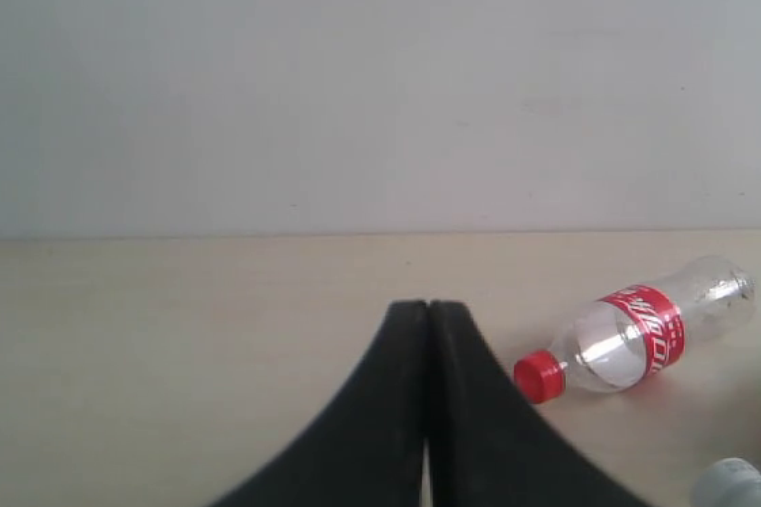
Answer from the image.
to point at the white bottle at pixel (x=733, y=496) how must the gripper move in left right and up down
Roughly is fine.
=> right by 14 centimeters; down by 19 centimeters
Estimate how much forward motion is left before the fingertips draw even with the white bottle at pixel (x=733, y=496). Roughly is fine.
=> 15 centimeters
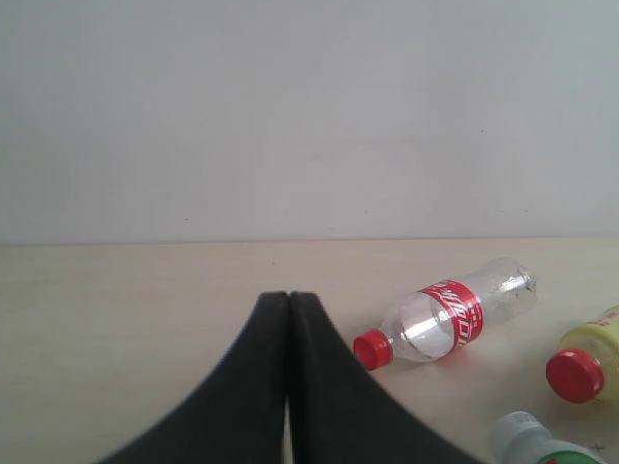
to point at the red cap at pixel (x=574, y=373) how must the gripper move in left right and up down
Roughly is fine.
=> right by 23 centimeters; down by 21 centimeters
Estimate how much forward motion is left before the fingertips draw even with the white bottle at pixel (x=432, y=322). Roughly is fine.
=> 28 centimeters
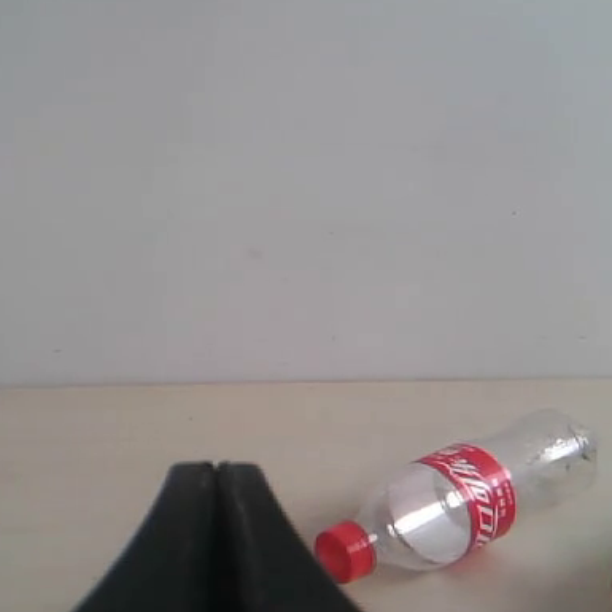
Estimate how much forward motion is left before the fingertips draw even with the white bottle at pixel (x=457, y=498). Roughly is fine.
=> 29 centimeters
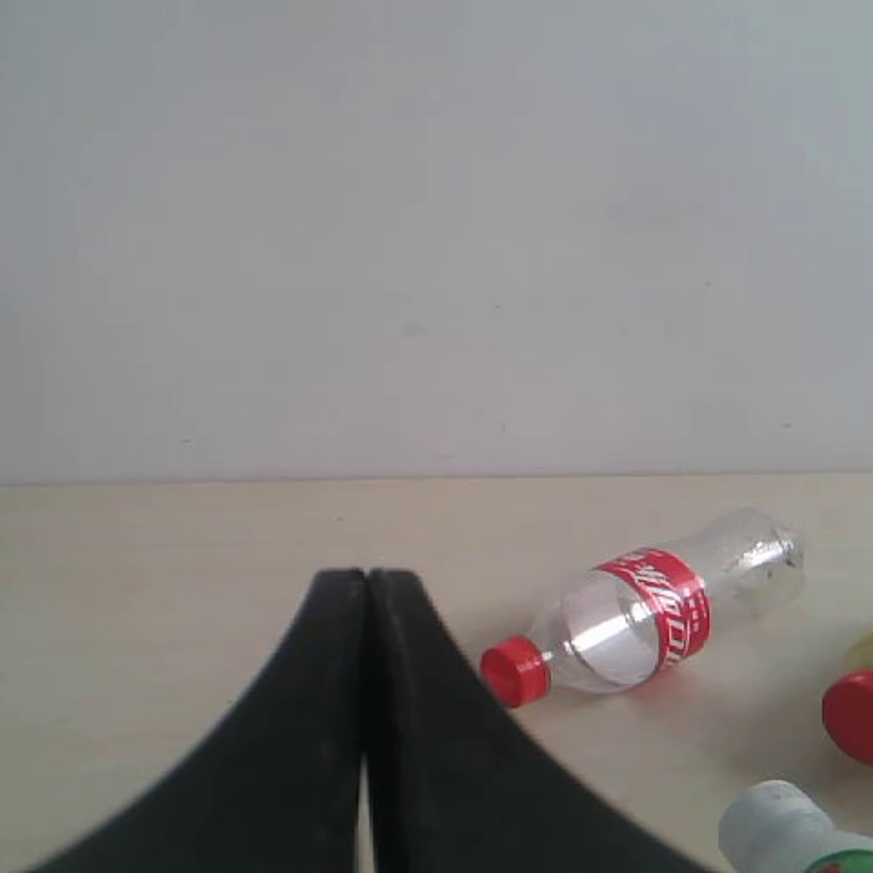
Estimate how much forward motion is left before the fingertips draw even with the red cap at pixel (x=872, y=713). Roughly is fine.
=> 24 centimeters
